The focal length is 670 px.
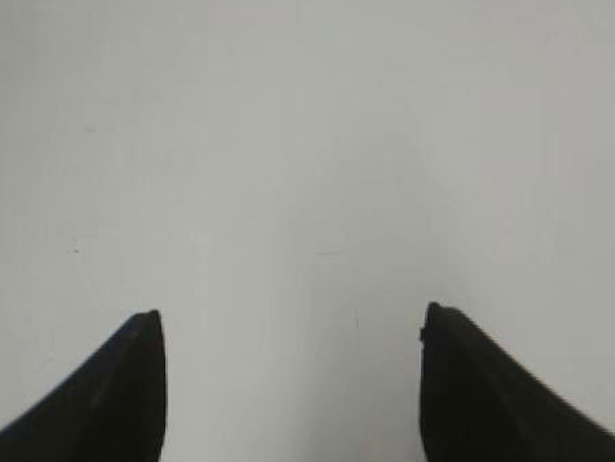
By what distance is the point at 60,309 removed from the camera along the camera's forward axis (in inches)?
15.01

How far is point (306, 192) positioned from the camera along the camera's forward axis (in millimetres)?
418

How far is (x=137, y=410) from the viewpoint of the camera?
0.100 metres

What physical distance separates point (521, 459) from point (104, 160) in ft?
1.323

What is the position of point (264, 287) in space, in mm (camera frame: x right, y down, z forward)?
(-25, 32, 383)

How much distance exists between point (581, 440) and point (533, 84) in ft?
1.366

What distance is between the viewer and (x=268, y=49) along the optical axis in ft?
1.610

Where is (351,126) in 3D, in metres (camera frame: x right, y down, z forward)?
(0.030, -0.070, 0.446)

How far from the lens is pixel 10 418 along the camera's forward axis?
34.8 cm

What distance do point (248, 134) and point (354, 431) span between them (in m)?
0.207

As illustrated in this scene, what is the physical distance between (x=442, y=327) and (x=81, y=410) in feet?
0.192

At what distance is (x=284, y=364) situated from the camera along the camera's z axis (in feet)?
1.171

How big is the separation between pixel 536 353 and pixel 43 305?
27.2cm

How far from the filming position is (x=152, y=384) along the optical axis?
0.109 meters

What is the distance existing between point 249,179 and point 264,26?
0.478ft

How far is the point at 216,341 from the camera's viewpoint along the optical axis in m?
0.366

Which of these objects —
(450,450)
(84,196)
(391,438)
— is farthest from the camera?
(84,196)

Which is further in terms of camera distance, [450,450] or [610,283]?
[610,283]

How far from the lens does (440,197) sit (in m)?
0.410

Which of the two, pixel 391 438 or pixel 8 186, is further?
pixel 8 186

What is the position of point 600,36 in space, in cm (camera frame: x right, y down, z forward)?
(20.8, -13.9, 48.0)

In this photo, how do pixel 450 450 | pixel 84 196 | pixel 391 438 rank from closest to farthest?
pixel 450 450, pixel 391 438, pixel 84 196

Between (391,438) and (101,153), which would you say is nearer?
(391,438)
